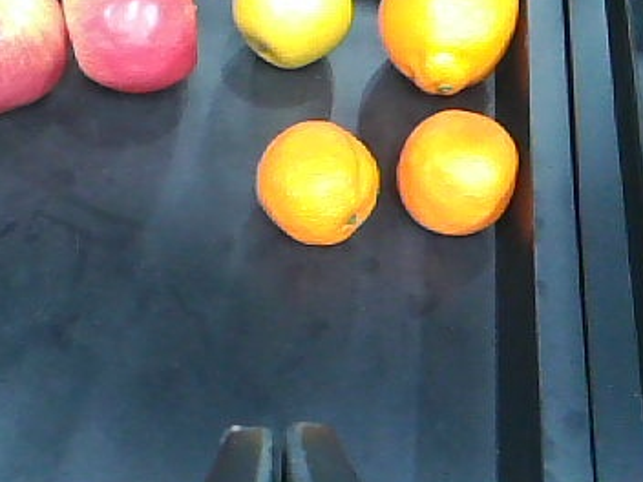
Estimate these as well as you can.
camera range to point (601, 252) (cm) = 52
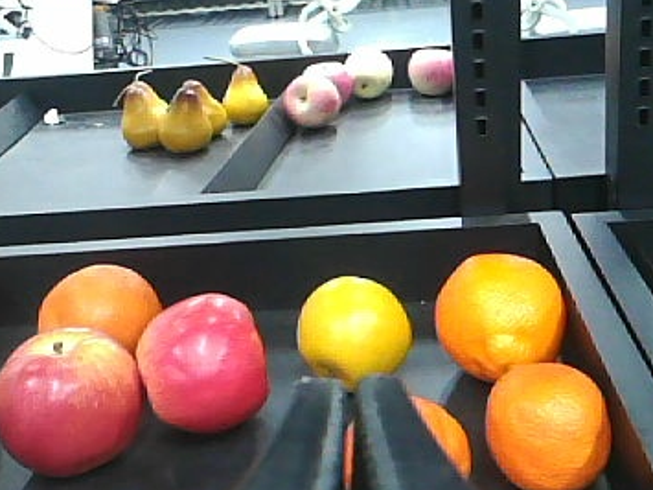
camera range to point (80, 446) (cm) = 59
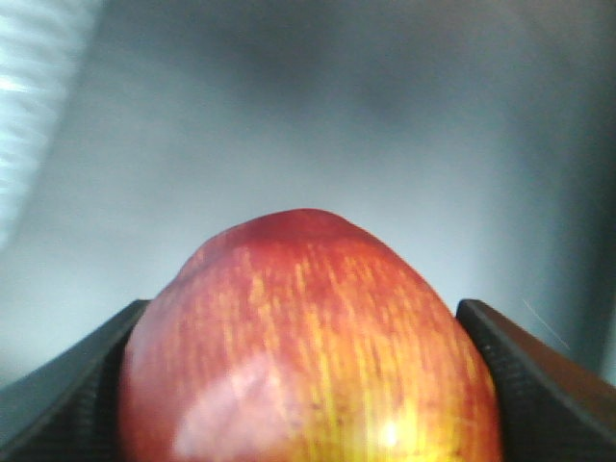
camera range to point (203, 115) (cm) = 32
